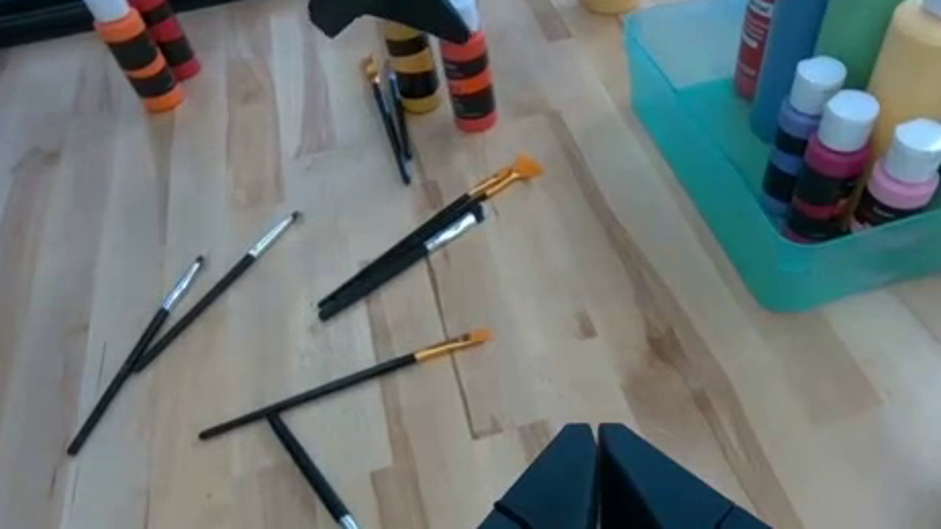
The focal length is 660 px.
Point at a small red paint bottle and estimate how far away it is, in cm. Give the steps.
Pixel: (837, 154)
Edge pixels: (805, 158), (859, 175)
Apparent span = √((859 - 805)² + (175 - 158)²) = 57 px
True span ≈ 3.1 cm
Depth = focal length · true span / apparent span = 660 · 3.1 / 57 = 35.9 cm
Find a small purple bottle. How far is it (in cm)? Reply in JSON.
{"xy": [819, 74], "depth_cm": 36.7}
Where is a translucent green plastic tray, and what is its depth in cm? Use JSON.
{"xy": [682, 35], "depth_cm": 49.2}
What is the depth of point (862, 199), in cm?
36.7
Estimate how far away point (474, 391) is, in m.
0.376
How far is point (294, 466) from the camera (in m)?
0.356
